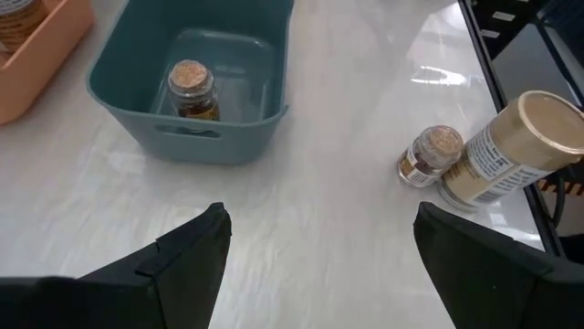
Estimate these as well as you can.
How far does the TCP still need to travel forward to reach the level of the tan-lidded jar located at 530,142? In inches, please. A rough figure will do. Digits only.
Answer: 4
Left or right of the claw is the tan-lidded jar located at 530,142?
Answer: right
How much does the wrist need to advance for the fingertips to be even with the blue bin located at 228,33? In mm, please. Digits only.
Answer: 286
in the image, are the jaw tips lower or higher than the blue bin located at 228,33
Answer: lower
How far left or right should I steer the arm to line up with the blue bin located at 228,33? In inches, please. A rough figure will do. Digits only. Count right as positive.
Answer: -4
